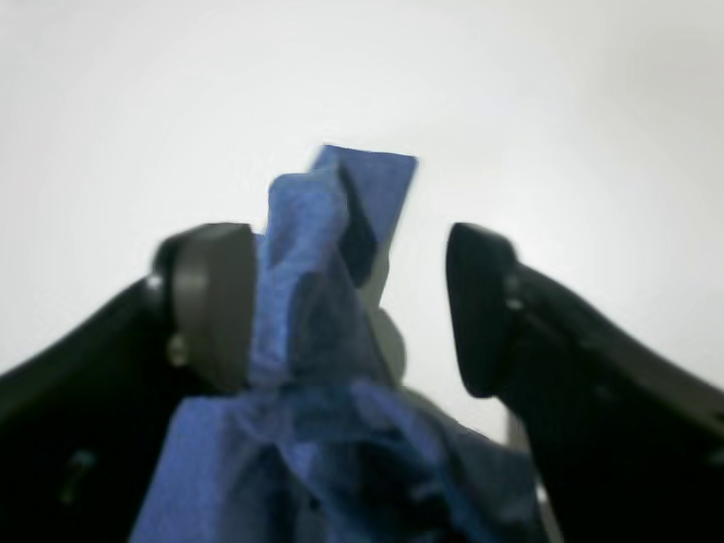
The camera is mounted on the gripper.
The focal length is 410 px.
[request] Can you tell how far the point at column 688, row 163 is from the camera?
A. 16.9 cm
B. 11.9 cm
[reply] A
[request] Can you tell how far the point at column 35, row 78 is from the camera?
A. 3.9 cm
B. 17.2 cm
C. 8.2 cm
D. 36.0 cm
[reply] D
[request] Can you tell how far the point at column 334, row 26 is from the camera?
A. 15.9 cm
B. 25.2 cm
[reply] B
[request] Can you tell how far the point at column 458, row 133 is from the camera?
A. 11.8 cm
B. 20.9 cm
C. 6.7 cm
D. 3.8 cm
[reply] B
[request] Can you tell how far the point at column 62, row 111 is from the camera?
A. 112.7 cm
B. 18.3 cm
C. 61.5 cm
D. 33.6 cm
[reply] D
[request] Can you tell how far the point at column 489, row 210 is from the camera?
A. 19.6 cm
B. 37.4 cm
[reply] A
